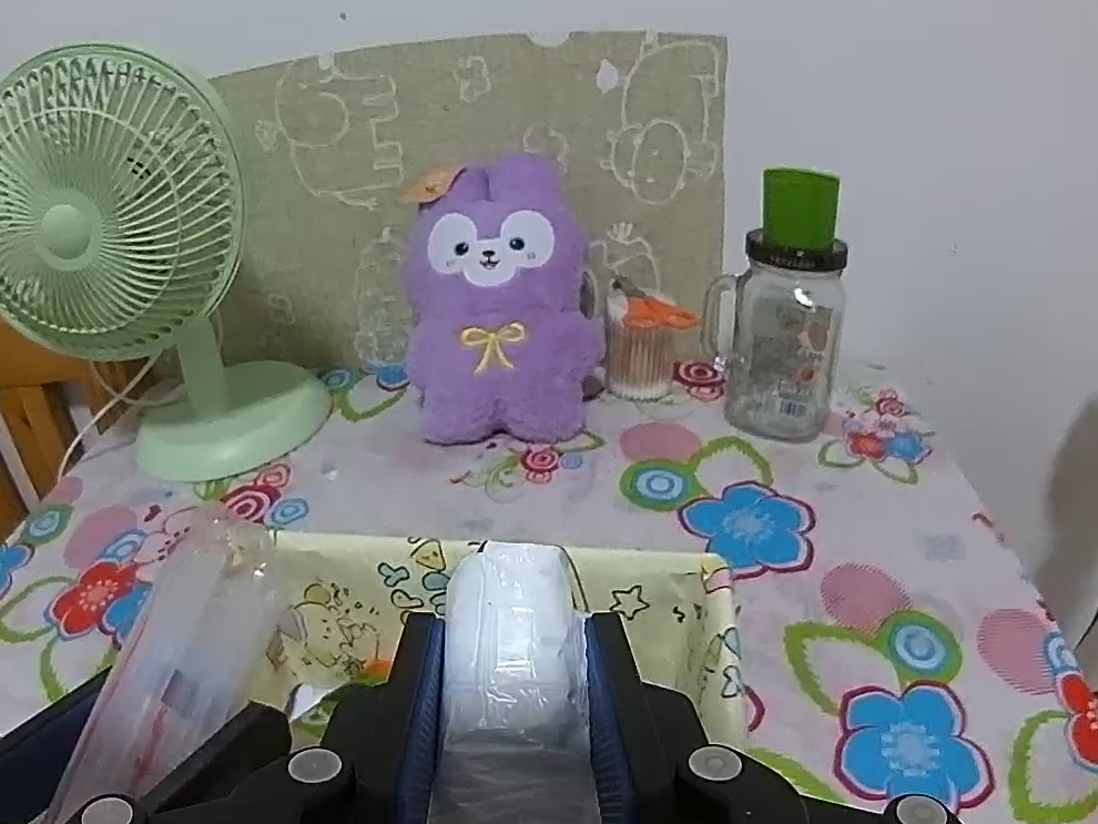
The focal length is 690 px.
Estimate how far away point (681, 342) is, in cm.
51.2
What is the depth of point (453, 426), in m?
0.48
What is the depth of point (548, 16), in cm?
44.6
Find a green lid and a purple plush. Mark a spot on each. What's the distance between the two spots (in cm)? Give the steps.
Green lid: at (795, 195), depth ≈ 38.3 cm
Purple plush: at (506, 351), depth ≈ 45.8 cm
Gap in the image plane ≈ 20.6 cm
Depth gap = 45.8 - 38.3 = 7.5 cm
Distance = √(gap in the image plane² + depth gap²) = √(20.6² + 7.5²) = 21.9 cm
